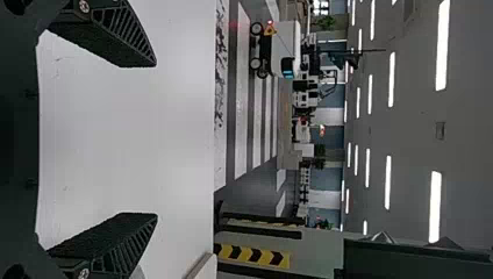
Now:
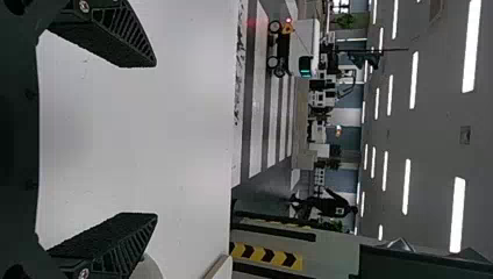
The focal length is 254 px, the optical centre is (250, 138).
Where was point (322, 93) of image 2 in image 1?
[305, 94]
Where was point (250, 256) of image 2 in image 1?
[237, 256]
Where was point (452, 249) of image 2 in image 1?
[431, 239]
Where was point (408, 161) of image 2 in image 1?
[389, 157]
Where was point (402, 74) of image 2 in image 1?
[381, 74]
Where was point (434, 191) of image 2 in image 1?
[413, 185]
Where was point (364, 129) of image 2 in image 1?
[347, 128]
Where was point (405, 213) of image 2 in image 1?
[387, 208]
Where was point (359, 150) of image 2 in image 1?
[343, 149]
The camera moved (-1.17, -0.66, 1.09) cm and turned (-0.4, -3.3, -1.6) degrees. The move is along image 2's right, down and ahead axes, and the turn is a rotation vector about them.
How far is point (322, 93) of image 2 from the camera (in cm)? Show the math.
In image 1: (305, 94)
Lens distortion: small
With the camera's turn undone = (305, 94) rotated by (0.4, 3.3, 1.6) degrees = (322, 93)
Shift in x = 322 - 322 = 0 px, too small to triangulate
Estimated depth ≈ 892.6 cm
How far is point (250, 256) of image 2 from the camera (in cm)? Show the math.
In image 1: (237, 256)
Lens distortion: small
With the camera's turn undone = (237, 256) rotated by (0.4, 3.3, 1.6) degrees = (248, 253)
Shift in y = 253 - 256 = -3 px, too small to triangulate
Estimated depth ≈ 227.2 cm
